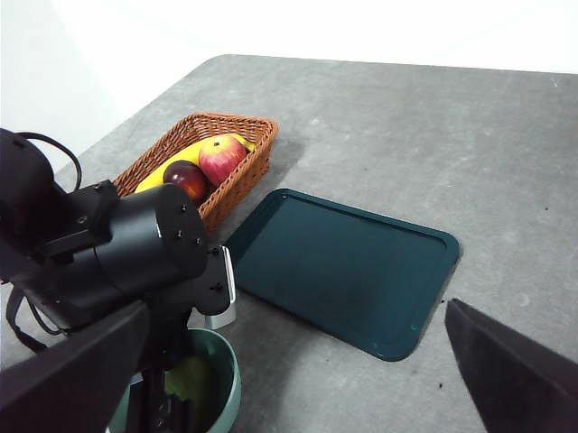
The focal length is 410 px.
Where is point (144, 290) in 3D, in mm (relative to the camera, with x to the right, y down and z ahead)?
(-93, 46, 250)

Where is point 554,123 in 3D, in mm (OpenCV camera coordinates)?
(353, -127, 561)

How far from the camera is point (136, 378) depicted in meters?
0.282

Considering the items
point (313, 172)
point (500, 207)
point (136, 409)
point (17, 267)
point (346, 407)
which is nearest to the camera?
point (17, 267)

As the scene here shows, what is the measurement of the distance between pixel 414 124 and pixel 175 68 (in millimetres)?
774

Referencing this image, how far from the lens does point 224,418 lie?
0.952ft

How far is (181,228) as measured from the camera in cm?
26.0

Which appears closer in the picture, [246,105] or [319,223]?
[319,223]

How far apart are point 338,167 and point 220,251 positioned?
0.331m

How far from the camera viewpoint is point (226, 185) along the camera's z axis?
0.534 metres

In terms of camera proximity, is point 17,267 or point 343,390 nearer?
point 17,267

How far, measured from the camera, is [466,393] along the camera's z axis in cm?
35.0

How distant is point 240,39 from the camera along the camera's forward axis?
3.188ft

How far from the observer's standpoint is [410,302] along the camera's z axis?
0.416 m

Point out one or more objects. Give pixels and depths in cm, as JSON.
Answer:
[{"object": "dark tray", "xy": [347, 271], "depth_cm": 46.3}]

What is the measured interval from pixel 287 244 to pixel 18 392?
441mm

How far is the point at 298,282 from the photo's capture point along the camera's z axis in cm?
46.8

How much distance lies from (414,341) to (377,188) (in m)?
0.230
